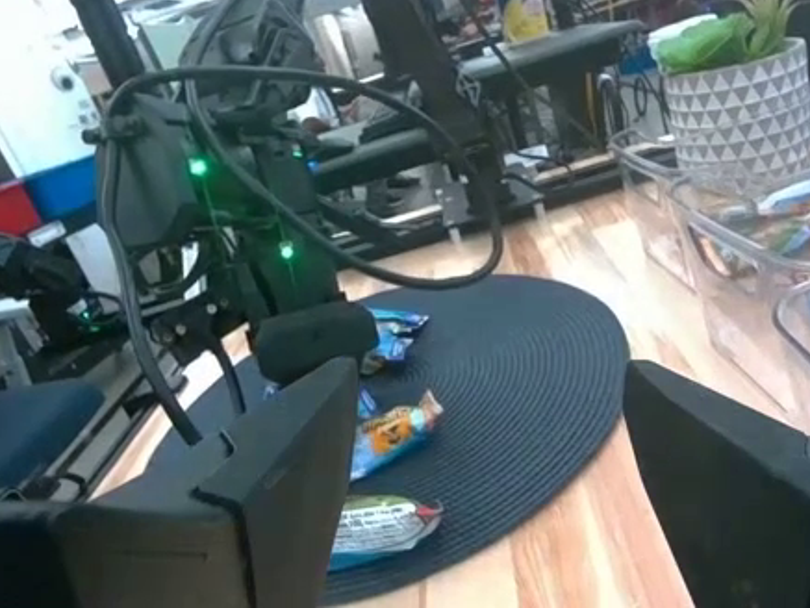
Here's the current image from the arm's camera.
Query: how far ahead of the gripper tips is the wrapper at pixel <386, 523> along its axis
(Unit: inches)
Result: ~5.8 in
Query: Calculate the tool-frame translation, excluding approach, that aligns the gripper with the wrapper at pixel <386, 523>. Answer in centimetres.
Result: Left by 3.5 cm, down by 17.0 cm
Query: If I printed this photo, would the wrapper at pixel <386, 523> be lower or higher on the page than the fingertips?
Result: Lower
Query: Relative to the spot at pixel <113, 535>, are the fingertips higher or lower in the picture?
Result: Higher
